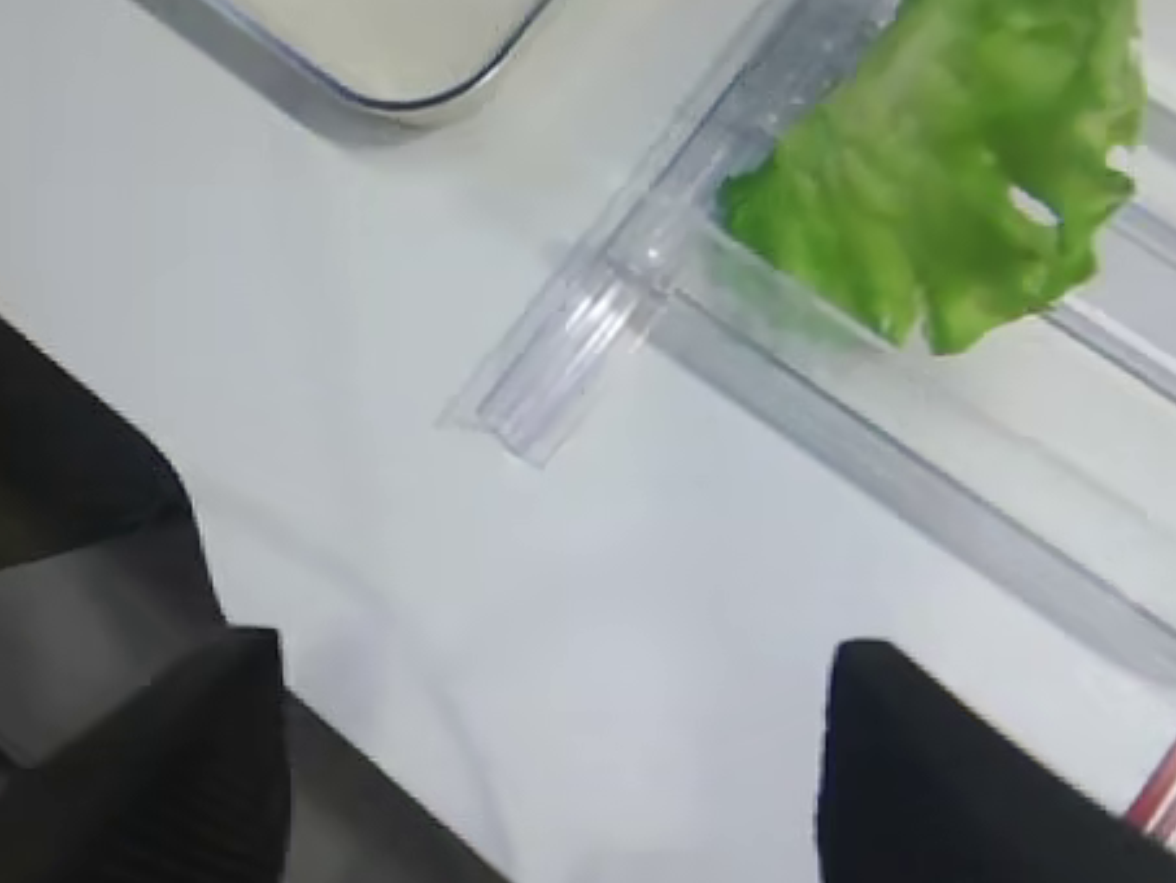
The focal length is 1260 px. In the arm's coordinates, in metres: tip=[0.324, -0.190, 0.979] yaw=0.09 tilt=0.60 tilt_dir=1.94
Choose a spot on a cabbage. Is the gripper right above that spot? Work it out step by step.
Cabbage: pixel (969, 102)
Going straight down, the gripper lands at: (701, 691)
Error right in the picture ≈ 0.056 m
Error up in the picture ≈ 0.109 m
Picture right, in the arm's axes = (cos(yaw), sin(yaw)) = (cos(0.09), sin(0.09)) = (0.996, 0.090)
Picture up, in the arm's axes = (-sin(yaw), cos(yaw)) = (-0.090, 0.996)
Move = error right × picture right + error up × picture up = 0.056 × (0.996, 0.090) + 0.109 × (-0.090, 0.996) = (0.046, 0.114) m
Goal = tip + move = (0.324, -0.190) + (0.046, 0.114) = (0.370, -0.076) m
Length of the move = √(0.046² + 0.114²) = 0.123 m
Lined up (within 0.02 m)? 0.123 ≥ 0.02, so no
